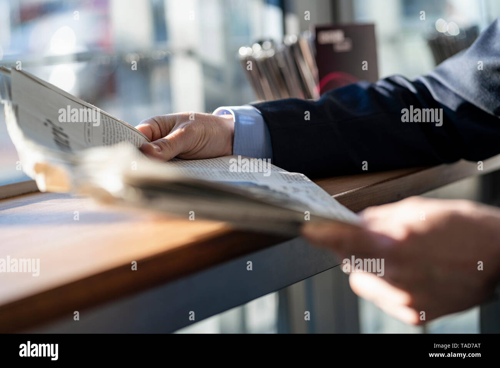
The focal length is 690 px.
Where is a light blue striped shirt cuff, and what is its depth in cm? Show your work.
Location: (249, 131)
Edges: (232, 106), (271, 159)
Apparent size = sqrt((271 - 232)^2 + (159 - 106)^2) = 66 px
Physical size ≈ 8.5 cm
Distance from the camera = focal length * physical size / apparent size = 690 * 8.5 / 66 = 88.9 cm
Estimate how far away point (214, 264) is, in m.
0.631
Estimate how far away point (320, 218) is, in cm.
59.3
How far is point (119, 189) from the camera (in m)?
0.534
